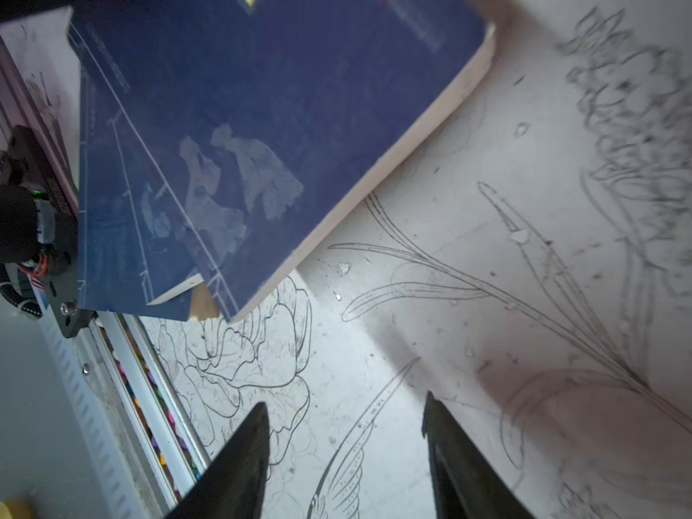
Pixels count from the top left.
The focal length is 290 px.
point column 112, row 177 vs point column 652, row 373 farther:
point column 112, row 177
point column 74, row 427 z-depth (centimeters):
27
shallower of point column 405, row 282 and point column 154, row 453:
point column 405, row 282
